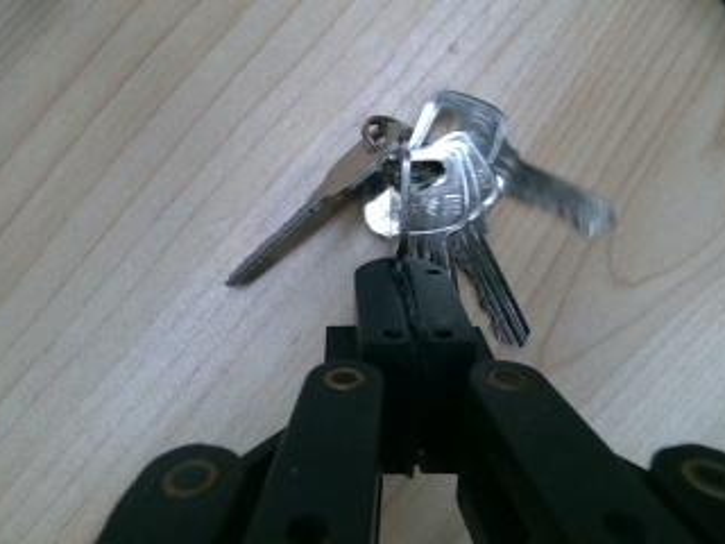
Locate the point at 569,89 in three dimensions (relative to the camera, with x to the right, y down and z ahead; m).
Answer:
(0.051, -0.045, 0.122)

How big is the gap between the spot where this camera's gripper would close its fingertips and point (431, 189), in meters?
0.030

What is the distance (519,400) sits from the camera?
0.225ft

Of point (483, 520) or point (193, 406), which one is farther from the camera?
point (193, 406)

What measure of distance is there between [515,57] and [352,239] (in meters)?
0.060

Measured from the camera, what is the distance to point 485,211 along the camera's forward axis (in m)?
0.120

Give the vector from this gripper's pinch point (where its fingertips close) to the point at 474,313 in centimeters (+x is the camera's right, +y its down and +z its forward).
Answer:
(2.1, 0.2, 0.5)

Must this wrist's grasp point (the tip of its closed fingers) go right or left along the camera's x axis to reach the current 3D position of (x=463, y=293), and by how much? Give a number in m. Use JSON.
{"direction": "right", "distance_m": 0.017}

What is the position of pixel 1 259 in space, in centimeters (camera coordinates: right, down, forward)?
(-8.8, -0.3, 11.6)

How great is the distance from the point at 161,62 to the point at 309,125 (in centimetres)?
4.0

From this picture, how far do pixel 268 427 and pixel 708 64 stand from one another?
13.9 centimetres

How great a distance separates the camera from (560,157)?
121 mm

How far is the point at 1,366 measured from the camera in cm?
11.5

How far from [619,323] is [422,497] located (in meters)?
0.062

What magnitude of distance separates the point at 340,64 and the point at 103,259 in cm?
7.5

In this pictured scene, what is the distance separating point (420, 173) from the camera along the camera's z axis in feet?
0.391

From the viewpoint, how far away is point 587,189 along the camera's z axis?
121 millimetres

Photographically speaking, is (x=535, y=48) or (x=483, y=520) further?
(x=535, y=48)

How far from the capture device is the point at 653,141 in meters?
0.122

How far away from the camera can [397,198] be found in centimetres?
11.8

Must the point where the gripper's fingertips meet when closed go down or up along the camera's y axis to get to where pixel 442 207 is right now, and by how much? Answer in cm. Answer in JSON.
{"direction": "up", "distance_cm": 2.2}

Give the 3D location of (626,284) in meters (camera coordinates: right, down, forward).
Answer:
(0.063, 0.003, 0.120)

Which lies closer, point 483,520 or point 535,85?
point 483,520

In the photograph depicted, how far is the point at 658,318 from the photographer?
0.119 meters

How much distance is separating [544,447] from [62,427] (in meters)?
0.110
